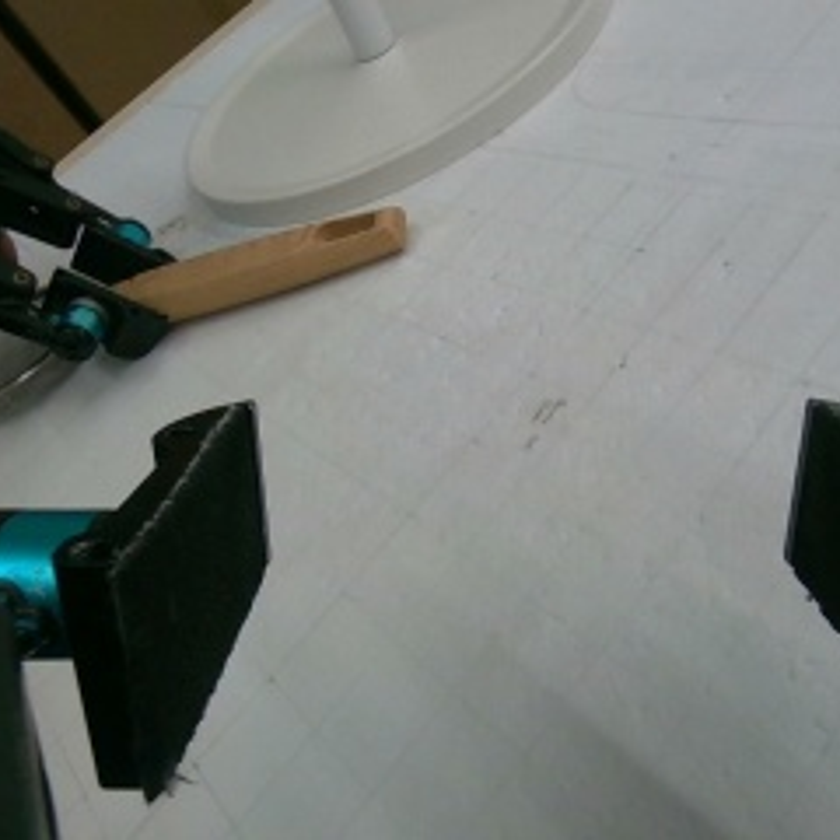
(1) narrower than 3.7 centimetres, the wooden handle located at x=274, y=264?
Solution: yep
